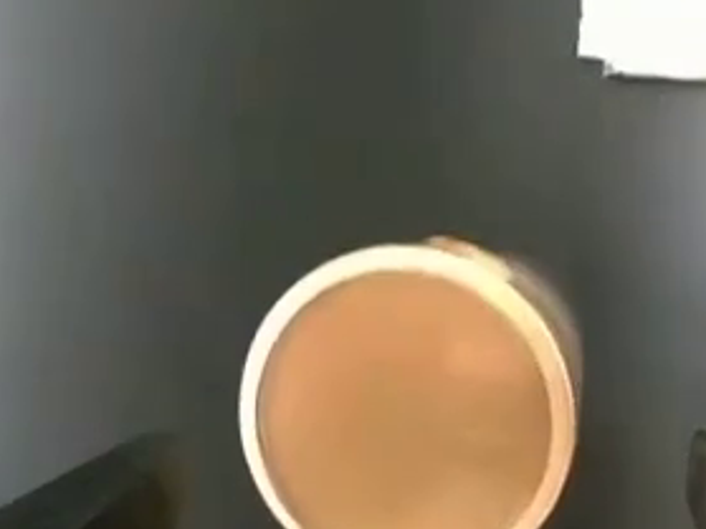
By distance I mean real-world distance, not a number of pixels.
The straight-line distance between pixel <512, 92> and pixel <256, 198> is 8 centimeters.
Along the camera's viewing axis, pixel <256, 198> is 26 centimeters out.
Relative to the camera, pixel <636, 173> sits at a depth of 23 centimeters.
Pixel <575, 398> has a depth from the camera of 14 centimeters.
